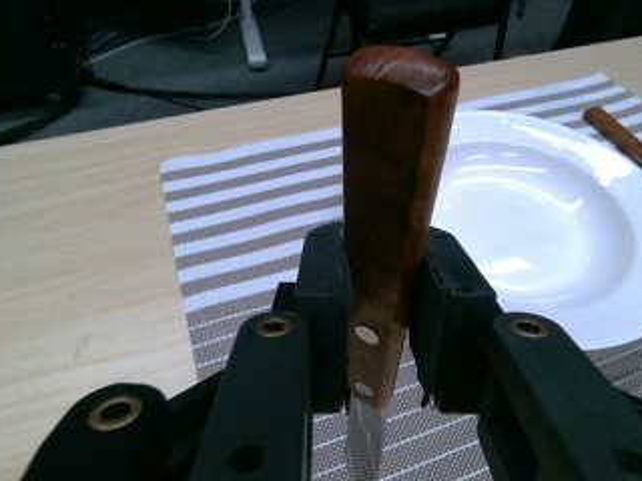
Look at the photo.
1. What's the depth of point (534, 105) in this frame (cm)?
41.0cm
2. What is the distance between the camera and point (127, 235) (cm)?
31.8cm
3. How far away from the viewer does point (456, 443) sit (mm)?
221mm
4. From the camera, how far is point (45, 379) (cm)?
25.1cm
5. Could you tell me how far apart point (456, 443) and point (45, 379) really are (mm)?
229mm
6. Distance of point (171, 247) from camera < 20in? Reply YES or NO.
YES
